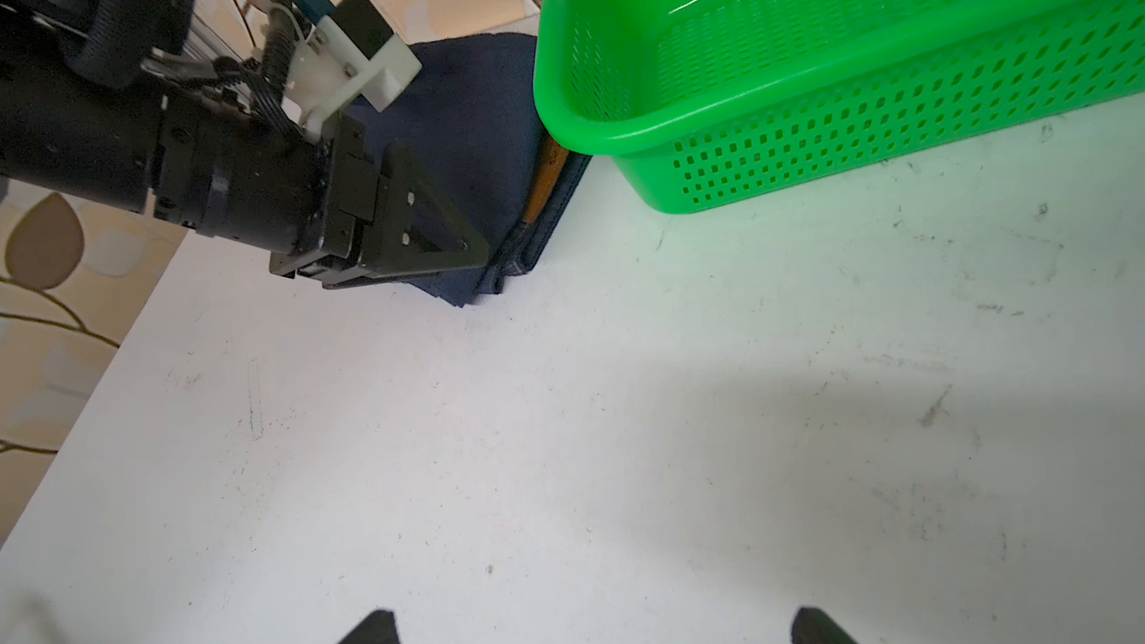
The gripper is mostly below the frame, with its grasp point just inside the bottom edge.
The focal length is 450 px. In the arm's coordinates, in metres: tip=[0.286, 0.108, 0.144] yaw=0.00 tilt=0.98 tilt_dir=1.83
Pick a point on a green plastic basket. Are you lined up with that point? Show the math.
Green plastic basket: at (741, 91)
Spot straight below the gripper: (691, 626)
Gap right in the picture ≈ 0.056 m
Gap up in the picture ≈ 0.183 m
Picture right, in the arm's axes = (cos(yaw), sin(yaw)) = (cos(0.00), sin(0.00)) = (1.000, 0.000)
Picture up, in the arm's axes = (-sin(yaw), cos(yaw)) = (0.000, 1.000)
Move = gap right × picture right + gap up × picture up = 0.056 × (1.000, 0.000) + 0.183 × (0.000, 1.000) = (0.056, 0.183) m
New position = tip + move = (0.286, 0.108) + (0.056, 0.183) = (0.342, 0.291) m
Length of the move = √(0.056² + 0.183²) = 0.191 m
Lined up (within 0.02 m)? 0.191 ≥ 0.02, so no
